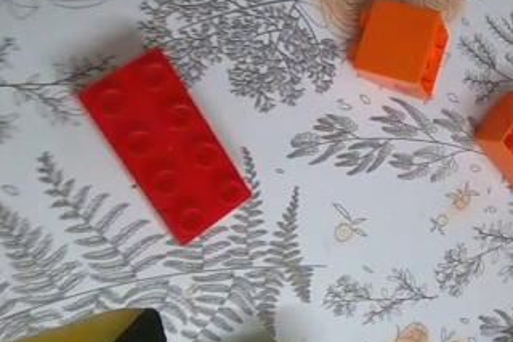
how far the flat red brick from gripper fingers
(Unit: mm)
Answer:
138 millimetres.
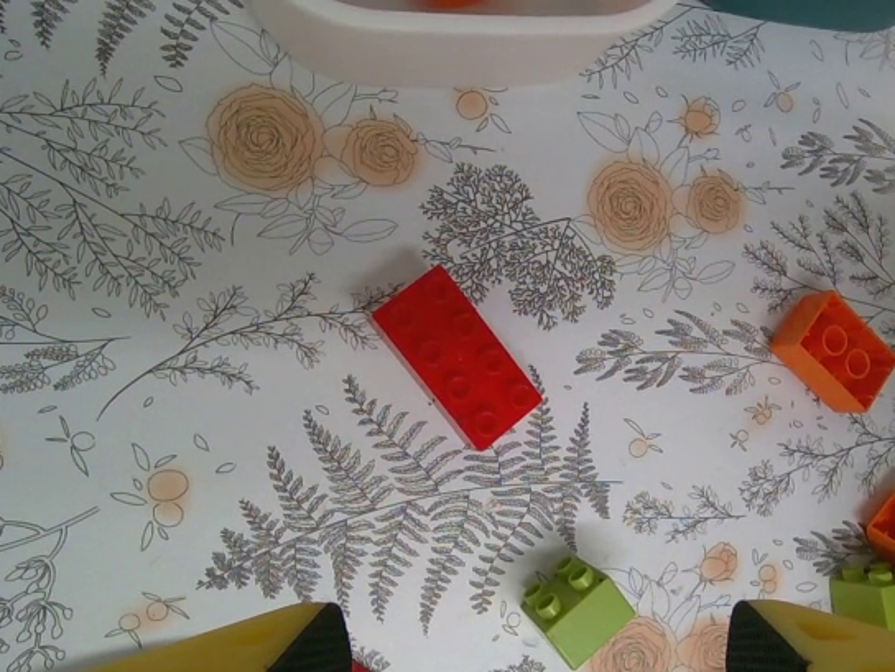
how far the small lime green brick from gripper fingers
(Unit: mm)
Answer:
144 millimetres.
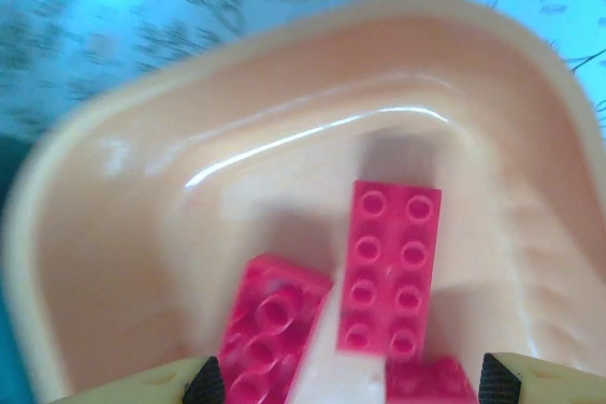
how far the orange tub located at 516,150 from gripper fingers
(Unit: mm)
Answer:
103 millimetres.
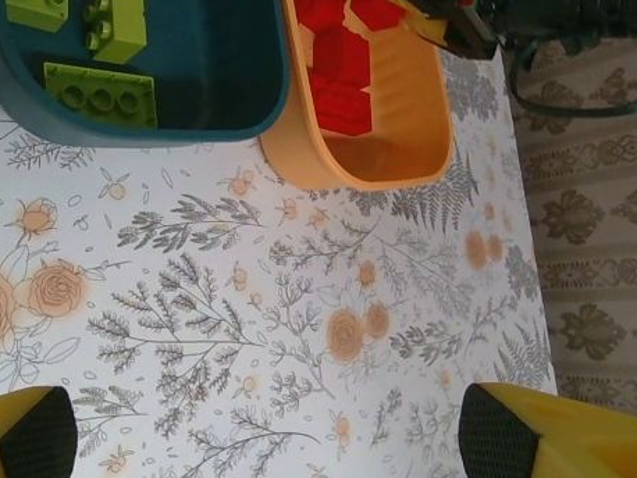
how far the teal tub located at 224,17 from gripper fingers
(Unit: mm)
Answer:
300 millimetres.
